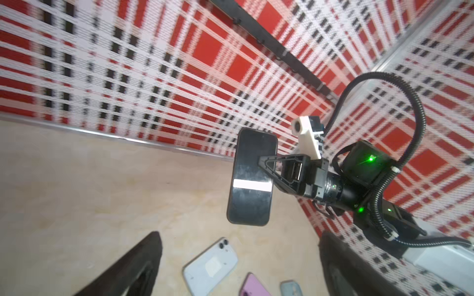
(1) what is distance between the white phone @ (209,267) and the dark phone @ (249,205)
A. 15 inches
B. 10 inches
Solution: B. 10 inches
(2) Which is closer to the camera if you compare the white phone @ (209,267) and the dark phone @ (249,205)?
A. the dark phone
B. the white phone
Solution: A. the dark phone
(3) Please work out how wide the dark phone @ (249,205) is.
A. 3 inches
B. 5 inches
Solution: A. 3 inches
